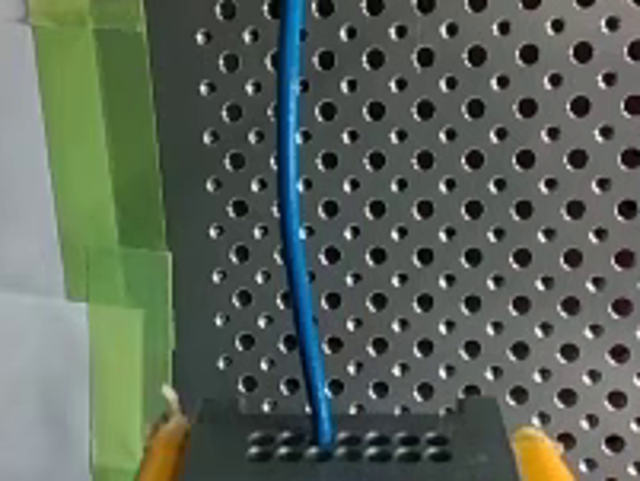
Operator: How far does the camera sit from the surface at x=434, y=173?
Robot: 39.4 cm
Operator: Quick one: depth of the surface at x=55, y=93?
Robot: 42.0 cm
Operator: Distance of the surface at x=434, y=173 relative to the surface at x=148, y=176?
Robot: 12.4 cm
